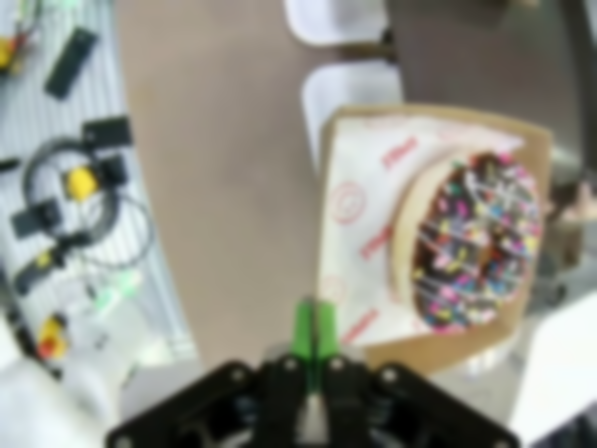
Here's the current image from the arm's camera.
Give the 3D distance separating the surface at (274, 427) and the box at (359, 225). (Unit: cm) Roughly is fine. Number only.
10
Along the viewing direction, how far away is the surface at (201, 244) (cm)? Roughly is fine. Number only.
50
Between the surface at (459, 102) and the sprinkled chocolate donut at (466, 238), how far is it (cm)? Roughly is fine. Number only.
22
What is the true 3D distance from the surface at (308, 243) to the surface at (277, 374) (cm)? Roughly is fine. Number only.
42
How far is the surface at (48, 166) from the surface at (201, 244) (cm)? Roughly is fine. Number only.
40
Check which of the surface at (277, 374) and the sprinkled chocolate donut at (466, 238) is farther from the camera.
sprinkled chocolate donut at (466, 238)
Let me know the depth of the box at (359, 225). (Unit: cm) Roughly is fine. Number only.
16
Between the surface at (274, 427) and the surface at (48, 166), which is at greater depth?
surface at (48, 166)
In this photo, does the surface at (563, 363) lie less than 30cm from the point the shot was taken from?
no
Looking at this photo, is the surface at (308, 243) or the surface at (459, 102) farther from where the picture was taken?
surface at (308, 243)
